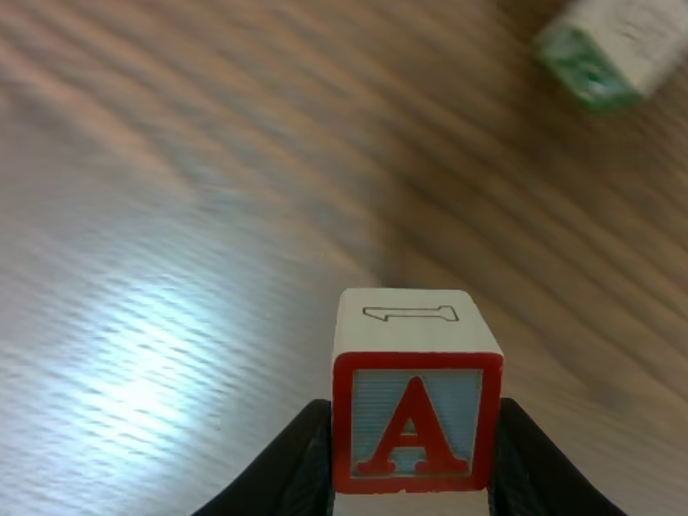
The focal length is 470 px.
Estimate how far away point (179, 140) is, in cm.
15.1
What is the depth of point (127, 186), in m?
0.151
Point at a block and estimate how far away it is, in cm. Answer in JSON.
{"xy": [419, 356], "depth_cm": 8.0}
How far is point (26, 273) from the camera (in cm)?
15.0
